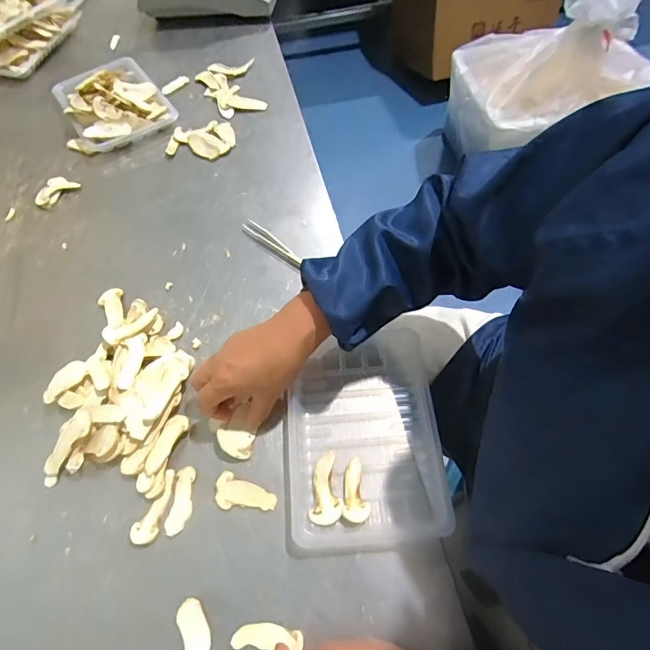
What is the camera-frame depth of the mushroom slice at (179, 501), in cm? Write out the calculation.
Edge pixels: (191, 466), (173, 537)
True span across the line of sight ≈ 7.3 cm
Span in the image = sqrt((191 - 173)^2 + (537 - 466)^2) = 73 px
Focal length ≈ 440 px
Depth = focal length * true span / span in the image = 440 * 7.3 / 73 = 44.0 cm
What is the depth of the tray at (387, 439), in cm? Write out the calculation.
Edge pixels: (383, 330), (383, 550)
True span across the line of sight ≈ 22.9 cm
Span in the image = 550 - 330 = 220 px
Depth = focal length * true span / span in the image = 440 * 22.9 / 220 = 45.8 cm
